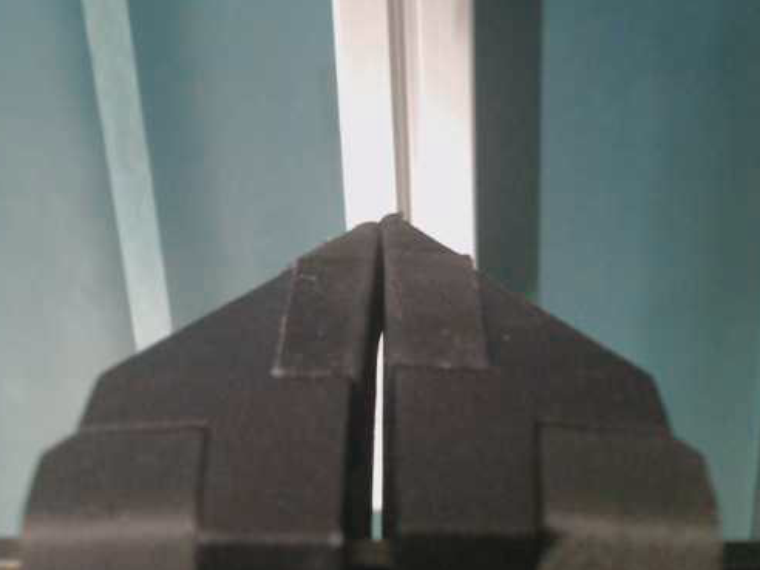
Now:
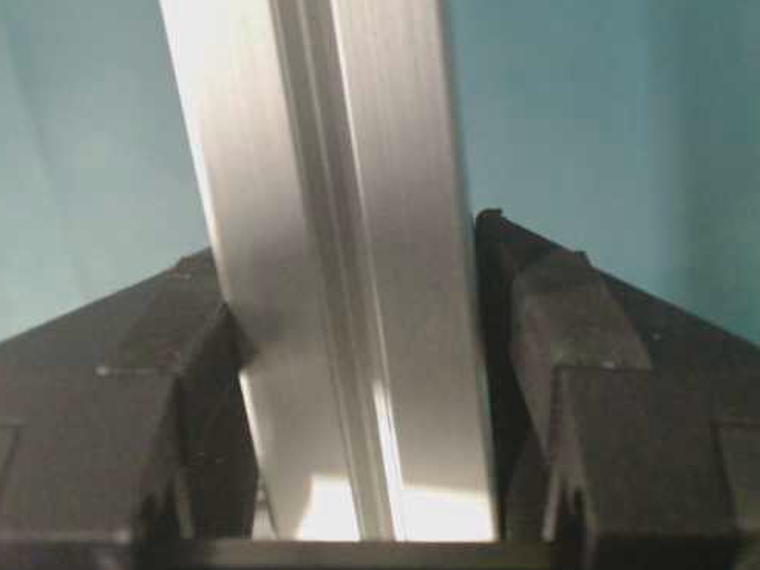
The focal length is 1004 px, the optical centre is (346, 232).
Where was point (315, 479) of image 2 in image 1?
out of view
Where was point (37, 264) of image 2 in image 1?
out of view
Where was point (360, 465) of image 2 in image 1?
out of view
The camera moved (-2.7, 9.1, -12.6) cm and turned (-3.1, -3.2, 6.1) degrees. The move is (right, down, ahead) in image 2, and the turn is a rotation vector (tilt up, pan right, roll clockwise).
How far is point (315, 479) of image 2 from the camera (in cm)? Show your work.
Same point in image 1: out of view, so can't triangulate
Estimated depth ~ 12.8 cm
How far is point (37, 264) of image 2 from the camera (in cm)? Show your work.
Same point in image 1: out of view, so can't triangulate
Estimated depth ~ 46.8 cm
